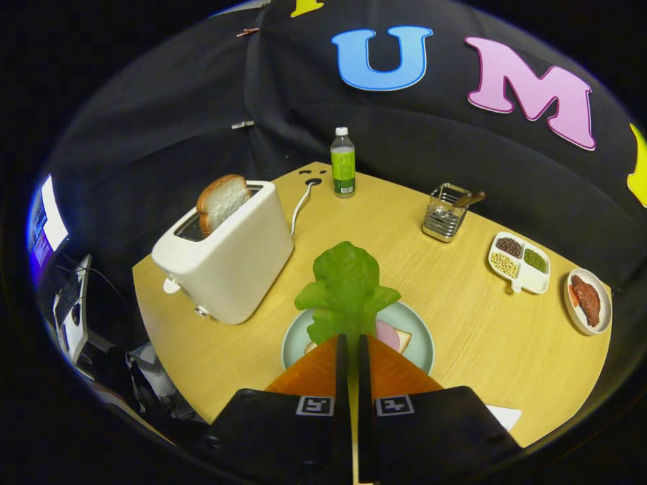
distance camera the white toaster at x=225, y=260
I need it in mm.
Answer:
~254 millimeters.
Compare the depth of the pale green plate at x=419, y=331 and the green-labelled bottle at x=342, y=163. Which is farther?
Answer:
The green-labelled bottle.
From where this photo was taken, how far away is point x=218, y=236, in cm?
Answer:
~24.0 centimeters.
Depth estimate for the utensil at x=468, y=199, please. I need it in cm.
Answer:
~30.2 centimeters.
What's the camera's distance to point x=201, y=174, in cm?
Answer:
~86.2 centimeters.
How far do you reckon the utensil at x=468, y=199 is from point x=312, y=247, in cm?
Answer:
~30.7 centimeters.
